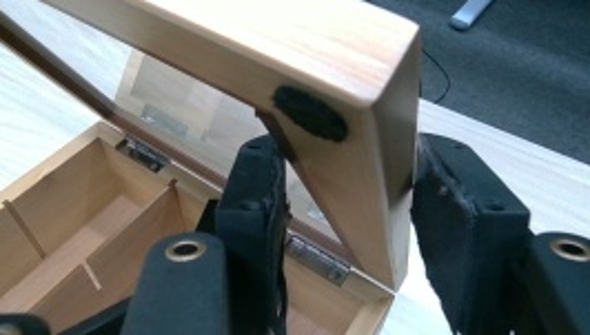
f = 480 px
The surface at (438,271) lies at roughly 0.089 metres from the camera.
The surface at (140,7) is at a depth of 0.071 metres.
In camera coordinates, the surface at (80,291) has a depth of 0.276 metres.
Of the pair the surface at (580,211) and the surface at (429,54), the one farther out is the surface at (429,54).
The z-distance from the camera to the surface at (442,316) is 0.332 metres.
